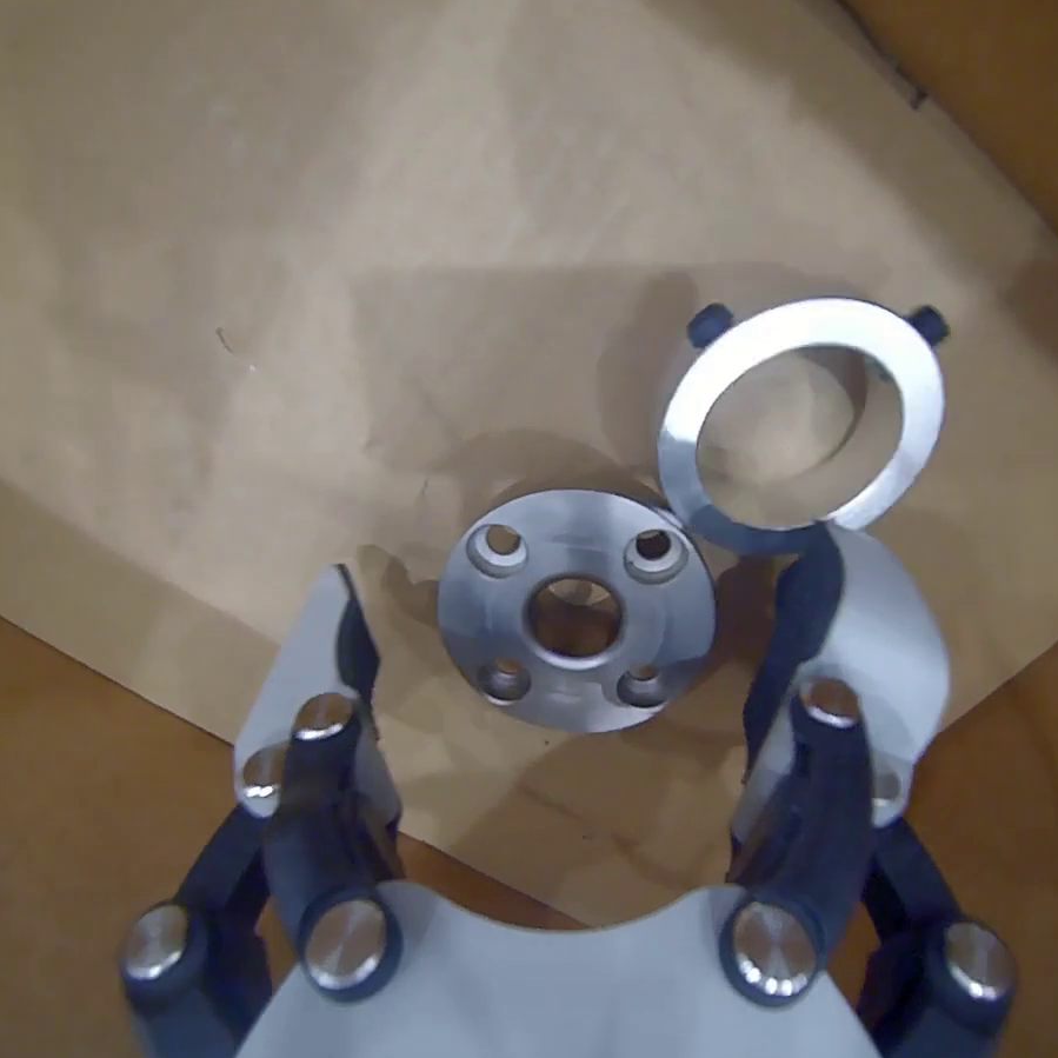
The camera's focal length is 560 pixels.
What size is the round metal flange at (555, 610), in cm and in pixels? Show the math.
Actual size ≈ 5.4 cm
Opposite edges: (438, 610), (713, 610)
Apparent size = 713 - 438 = 275 px
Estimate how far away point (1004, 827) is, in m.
0.122
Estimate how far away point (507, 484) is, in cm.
12.2
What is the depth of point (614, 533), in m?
0.103
